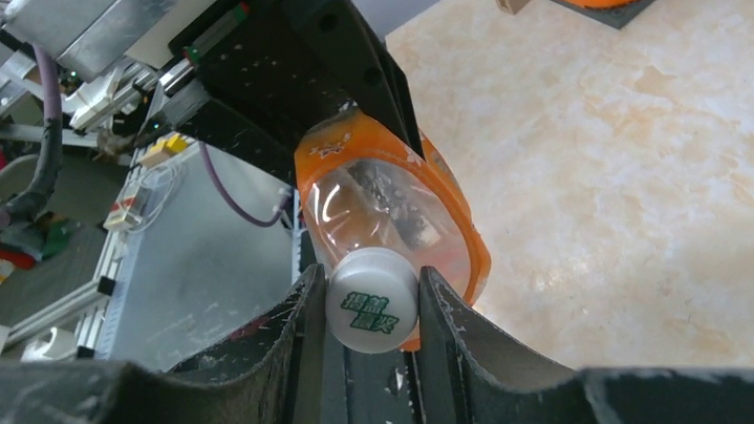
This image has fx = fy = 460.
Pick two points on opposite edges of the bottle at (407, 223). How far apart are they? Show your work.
Real size ≈ 6.7 cm
Endpoints: (312, 244), (469, 210)
Apparent size = sqrt((469 - 312)^2 + (244 - 210)^2) = 161 px
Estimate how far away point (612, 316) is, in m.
0.32
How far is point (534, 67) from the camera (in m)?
0.49
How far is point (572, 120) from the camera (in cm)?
42.6
